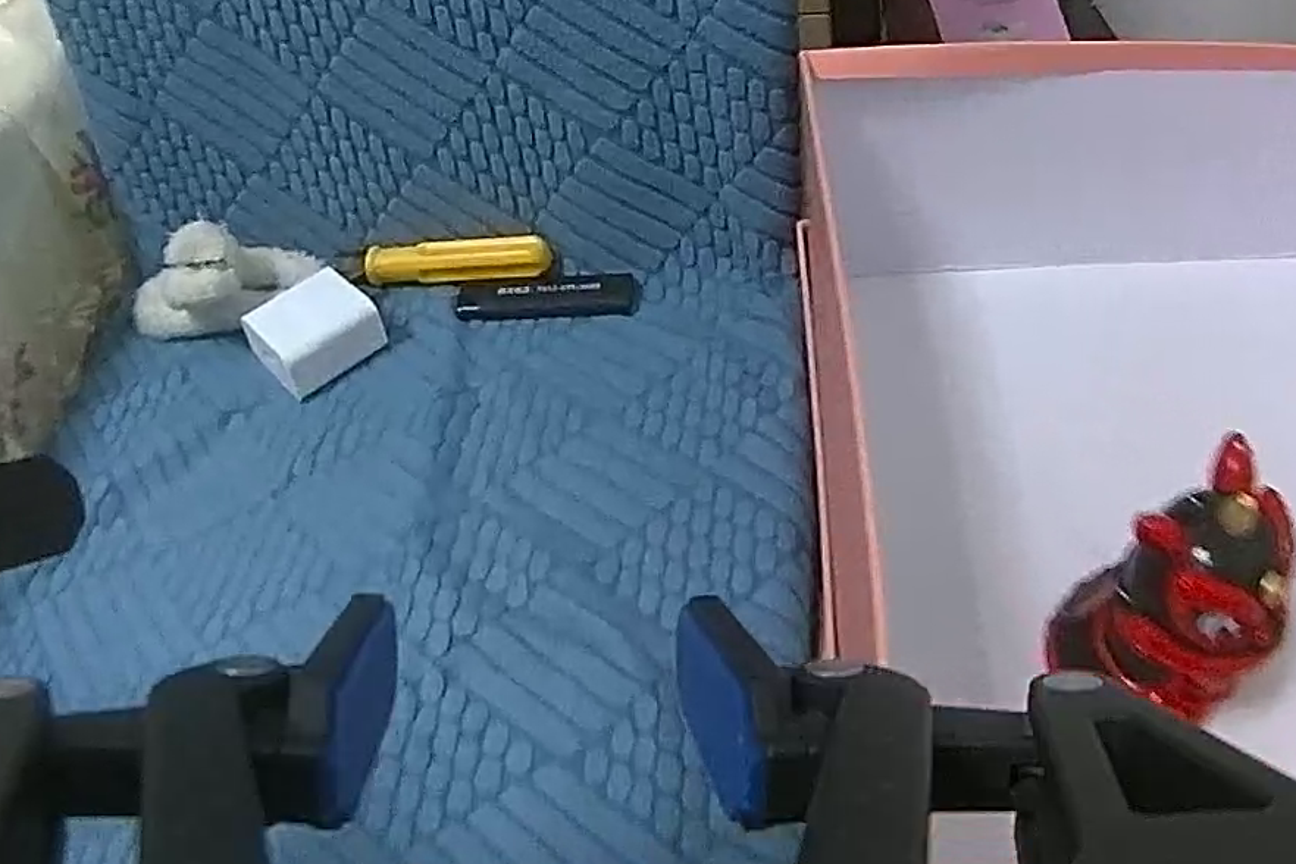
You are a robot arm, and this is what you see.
**Question:** Does the right side of the frame lie nearer to the pink box seen at (1074,263) than the left side does?
**Answer:** Yes

**Question:** If the white charger block seen at (315,331) were pushed a little toward the right edge of the frame, would it get farther from the centre?
**Answer:** No

**Question:** To tow the pink box seen at (1074,263) further from the centre of the photo, which side of it should the rope be tied to, left or right?
**Answer:** Right

